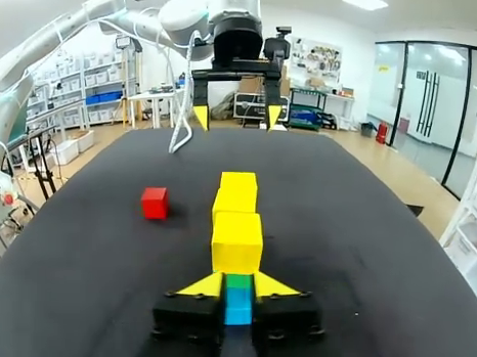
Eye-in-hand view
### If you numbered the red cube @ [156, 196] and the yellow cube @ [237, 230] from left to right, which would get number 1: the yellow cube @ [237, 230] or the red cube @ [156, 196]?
the red cube

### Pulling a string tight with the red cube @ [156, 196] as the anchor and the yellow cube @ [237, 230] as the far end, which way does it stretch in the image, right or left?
right

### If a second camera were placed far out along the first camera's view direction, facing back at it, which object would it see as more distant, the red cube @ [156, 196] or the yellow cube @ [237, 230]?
the yellow cube

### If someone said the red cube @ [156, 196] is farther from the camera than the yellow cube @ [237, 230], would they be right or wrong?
right

